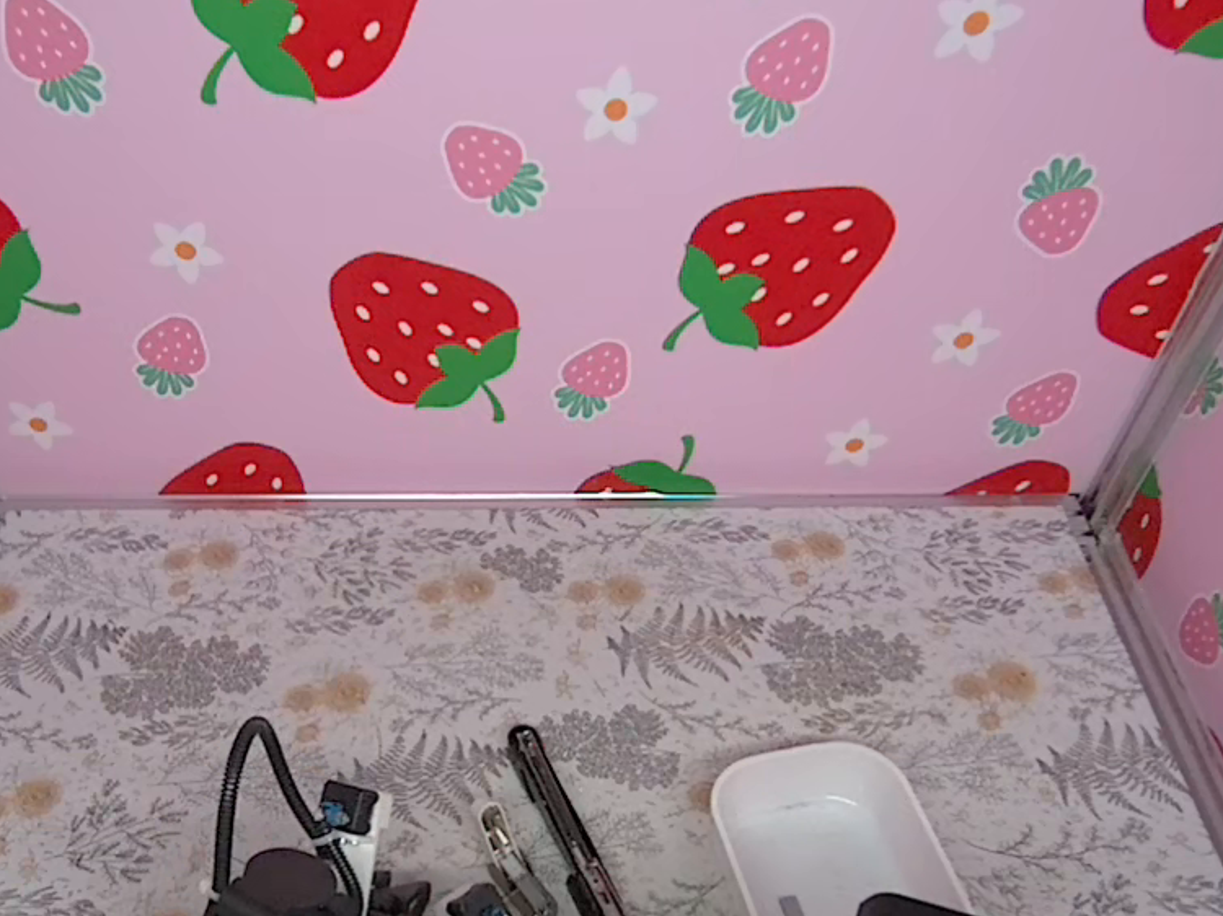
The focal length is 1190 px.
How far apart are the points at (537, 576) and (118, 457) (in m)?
0.450
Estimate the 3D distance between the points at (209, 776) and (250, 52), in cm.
58.6
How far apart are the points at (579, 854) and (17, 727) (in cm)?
51.4
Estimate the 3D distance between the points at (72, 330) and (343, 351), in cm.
25.2
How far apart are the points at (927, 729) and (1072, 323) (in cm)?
41.1
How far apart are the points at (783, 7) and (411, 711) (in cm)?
64.3
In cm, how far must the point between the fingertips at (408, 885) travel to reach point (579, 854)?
14.7
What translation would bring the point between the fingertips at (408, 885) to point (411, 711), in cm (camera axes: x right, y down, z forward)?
-0.7, -11.9, 17.4
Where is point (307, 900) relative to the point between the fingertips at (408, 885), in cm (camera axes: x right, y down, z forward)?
-4.7, -3.8, -20.7
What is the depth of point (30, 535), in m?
1.213
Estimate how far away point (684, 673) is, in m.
1.103
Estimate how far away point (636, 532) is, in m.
1.218
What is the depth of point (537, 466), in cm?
124.2
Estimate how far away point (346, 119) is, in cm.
95.6
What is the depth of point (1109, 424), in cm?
120.8
